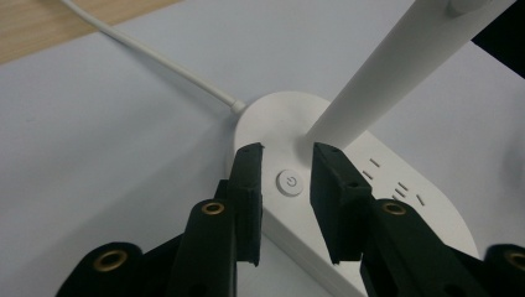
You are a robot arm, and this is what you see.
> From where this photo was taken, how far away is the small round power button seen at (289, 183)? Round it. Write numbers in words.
Fifteen centimetres.
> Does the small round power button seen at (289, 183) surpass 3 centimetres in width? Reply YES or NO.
NO.
